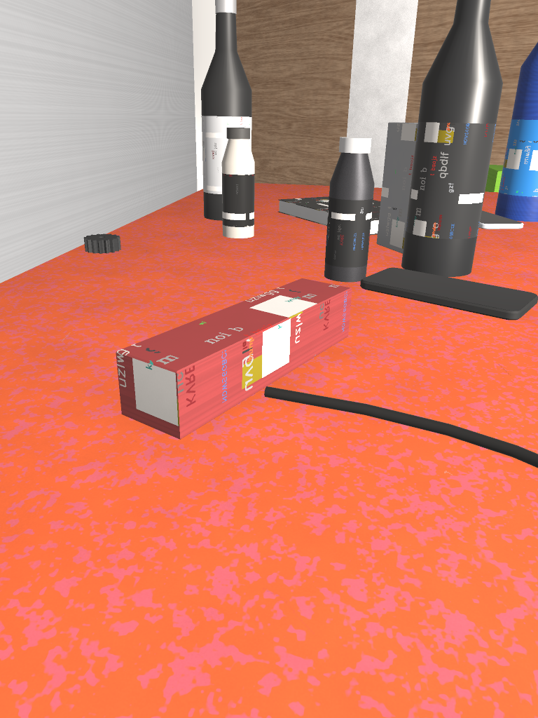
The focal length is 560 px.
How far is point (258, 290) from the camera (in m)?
0.534
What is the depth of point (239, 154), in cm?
71.8
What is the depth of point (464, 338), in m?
0.430
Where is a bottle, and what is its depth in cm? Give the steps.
Position in the image: (222, 105)
Endpoints: (202, 110), (251, 110)
Span in pixels = 251 − 202 = 49 px
True span ≈ 7.2 cm
Depth = focal length × true span / span in pixels = 560 × 7.2 / 49 = 82.3 cm
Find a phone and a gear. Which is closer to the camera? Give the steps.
Phone: pixel (452, 292), depth ≈ 51.3 cm
Gear: pixel (102, 243), depth ≈ 65.7 cm
Compare the depths: 51.3 < 65.7
Closer: phone
